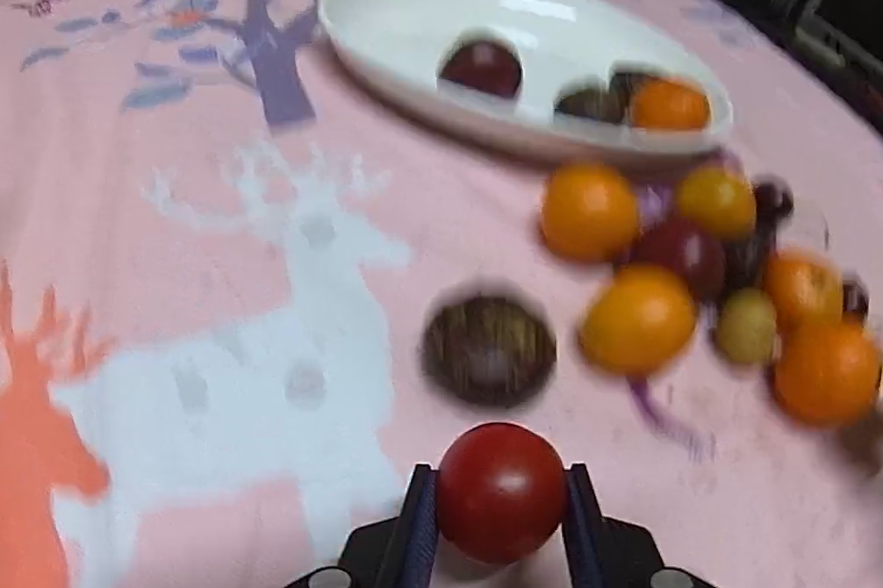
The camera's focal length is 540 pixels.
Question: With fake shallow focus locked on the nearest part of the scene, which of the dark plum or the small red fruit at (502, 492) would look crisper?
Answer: The small red fruit.

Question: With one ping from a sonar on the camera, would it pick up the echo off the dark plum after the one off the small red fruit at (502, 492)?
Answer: Yes.

